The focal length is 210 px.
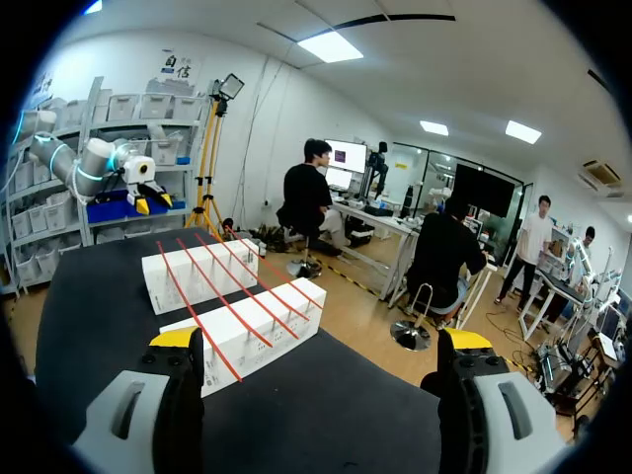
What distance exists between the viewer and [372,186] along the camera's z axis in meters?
3.42

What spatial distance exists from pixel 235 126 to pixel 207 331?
8.777ft

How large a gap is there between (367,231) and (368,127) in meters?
2.81

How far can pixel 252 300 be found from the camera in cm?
30.4

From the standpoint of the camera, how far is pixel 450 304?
1.13m

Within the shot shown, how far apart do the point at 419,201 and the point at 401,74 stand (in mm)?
4048

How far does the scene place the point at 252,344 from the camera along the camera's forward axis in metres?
0.26

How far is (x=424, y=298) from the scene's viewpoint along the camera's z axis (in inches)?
48.45

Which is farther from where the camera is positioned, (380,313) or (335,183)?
(335,183)

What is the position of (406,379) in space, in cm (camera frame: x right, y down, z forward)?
(55.9, 90.9, 106.3)

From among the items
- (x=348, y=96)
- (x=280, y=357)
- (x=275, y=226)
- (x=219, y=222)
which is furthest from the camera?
(x=348, y=96)

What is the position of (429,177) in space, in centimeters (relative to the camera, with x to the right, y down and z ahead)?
(302.2, -179.7, 509.0)

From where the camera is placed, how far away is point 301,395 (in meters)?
0.26

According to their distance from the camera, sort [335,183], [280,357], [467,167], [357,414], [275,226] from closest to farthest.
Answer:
1. [357,414]
2. [280,357]
3. [467,167]
4. [335,183]
5. [275,226]

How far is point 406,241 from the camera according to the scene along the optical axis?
1702 millimetres

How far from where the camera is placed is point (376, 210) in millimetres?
1862

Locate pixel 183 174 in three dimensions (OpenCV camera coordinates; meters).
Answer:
(-1.568, -0.762, 1.900)

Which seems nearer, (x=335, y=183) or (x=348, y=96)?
(x=335, y=183)

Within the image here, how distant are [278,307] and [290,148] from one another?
123.70 inches

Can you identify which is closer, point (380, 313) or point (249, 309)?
point (249, 309)

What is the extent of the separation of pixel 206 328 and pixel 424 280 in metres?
1.31

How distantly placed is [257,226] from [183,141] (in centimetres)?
168.1

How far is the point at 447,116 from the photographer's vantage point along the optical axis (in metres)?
2.67
